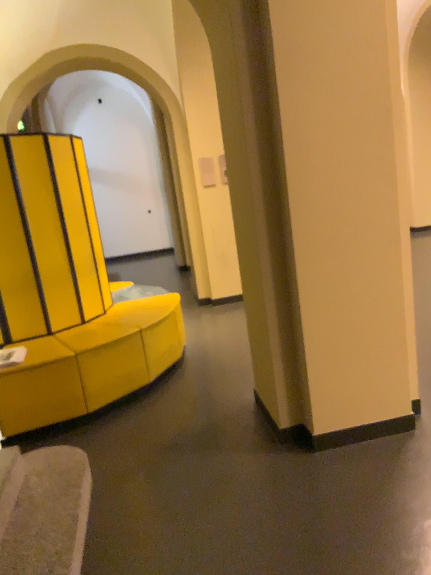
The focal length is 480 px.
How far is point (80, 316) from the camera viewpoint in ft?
12.5

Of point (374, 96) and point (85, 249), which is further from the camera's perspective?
point (85, 249)

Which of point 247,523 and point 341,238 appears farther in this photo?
point 341,238

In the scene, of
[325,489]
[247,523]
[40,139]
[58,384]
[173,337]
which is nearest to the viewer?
[247,523]

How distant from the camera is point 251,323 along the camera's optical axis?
9.47 ft

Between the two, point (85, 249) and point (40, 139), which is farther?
point (85, 249)

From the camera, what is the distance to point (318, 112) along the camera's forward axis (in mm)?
2184

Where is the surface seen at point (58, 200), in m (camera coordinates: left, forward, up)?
(1.16, 3.58, 0.60)

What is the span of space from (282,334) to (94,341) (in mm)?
1354

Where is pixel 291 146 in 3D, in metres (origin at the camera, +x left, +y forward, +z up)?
(-0.35, 2.19, 0.61)

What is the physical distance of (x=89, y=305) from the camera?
12.6 ft

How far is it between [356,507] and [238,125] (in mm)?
1823

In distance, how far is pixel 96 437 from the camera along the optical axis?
2.89 meters

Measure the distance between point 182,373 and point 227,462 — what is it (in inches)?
53.7

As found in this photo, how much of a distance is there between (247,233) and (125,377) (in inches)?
57.8

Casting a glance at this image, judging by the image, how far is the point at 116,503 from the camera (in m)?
2.28

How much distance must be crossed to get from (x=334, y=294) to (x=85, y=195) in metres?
2.34

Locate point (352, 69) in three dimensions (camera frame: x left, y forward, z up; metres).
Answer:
(-0.62, 2.17, 0.95)

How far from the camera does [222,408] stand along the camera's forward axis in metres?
3.09

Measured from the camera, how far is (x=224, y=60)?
241 cm

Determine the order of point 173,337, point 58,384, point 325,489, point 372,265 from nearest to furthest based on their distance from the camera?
point 325,489, point 372,265, point 58,384, point 173,337

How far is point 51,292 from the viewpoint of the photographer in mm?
3562

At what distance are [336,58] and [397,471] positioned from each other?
1.90m
